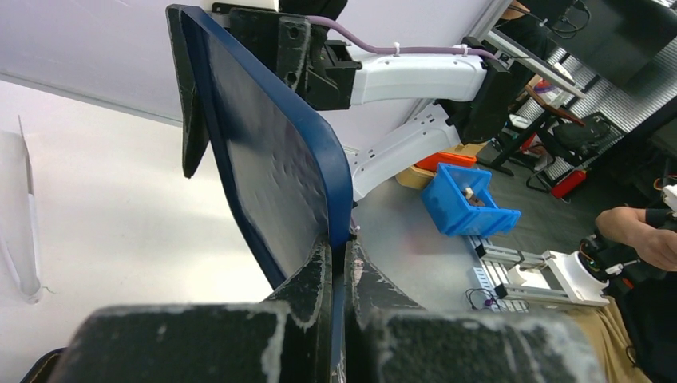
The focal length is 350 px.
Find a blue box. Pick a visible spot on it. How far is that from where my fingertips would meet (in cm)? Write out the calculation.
Where the fingertips would meet: pixel (339, 236), depth ≈ 14.9 cm
Blue box: pixel (459, 219), depth ≈ 81.1 cm
Forward = object depth - fingertip depth = 81.1 - 14.9 = 66.2 cm
Right of the fingertips ≈ 27.3 cm
Down from the fingertips ≈ 4.3 cm
Straight-line distance = √(forward² + right² + down²) = √(66.2² + 27.3² + 4.3²) = 71.7 cm
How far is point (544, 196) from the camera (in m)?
3.43
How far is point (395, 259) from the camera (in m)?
0.72
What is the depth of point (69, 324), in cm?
39.5
